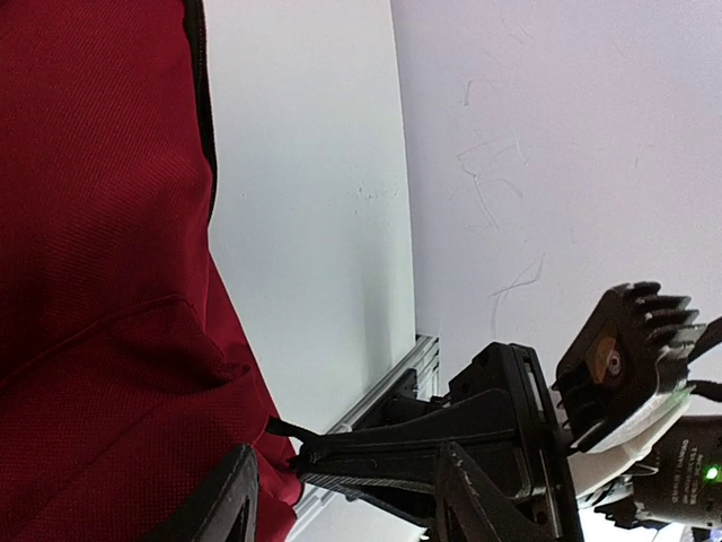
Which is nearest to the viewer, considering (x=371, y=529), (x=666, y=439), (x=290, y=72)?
(x=666, y=439)

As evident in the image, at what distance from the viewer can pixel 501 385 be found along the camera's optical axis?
5.73 inches

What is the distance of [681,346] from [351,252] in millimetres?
440

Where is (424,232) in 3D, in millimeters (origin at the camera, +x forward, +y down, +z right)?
(675, -57, 131)

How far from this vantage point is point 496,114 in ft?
1.838

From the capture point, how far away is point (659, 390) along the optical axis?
0.231 ft

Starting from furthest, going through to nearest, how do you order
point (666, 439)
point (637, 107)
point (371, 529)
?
point (371, 529), point (637, 107), point (666, 439)

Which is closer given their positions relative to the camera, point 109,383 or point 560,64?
point 109,383

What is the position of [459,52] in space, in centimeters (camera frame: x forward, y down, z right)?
(56.0, -35.3, 18.1)

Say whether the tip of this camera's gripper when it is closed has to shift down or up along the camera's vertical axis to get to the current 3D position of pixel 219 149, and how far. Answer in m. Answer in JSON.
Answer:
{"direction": "up", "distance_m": 0.151}

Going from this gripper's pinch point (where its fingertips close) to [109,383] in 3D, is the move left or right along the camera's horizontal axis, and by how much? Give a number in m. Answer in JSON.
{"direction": "left", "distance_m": 0.070}

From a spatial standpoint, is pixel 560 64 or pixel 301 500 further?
pixel 560 64

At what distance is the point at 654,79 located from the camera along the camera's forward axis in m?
0.409

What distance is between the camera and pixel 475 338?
67.6 cm

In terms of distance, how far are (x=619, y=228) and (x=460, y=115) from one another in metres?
0.319

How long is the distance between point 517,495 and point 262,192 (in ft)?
1.063

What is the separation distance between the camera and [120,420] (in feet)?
0.284

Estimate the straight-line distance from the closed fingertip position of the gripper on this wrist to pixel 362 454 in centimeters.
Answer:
2.7

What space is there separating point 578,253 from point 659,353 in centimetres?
55.6

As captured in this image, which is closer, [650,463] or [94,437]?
[94,437]

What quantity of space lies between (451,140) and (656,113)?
0.347 meters

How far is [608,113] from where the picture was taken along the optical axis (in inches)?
18.36

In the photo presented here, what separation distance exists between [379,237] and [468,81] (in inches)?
11.94

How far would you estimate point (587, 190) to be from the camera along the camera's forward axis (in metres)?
0.516

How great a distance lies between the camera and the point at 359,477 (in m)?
0.112

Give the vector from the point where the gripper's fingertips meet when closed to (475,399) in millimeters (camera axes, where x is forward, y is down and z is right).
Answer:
(44, 0, 48)

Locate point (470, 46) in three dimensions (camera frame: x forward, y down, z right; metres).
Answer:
(0.548, -0.360, 0.198)
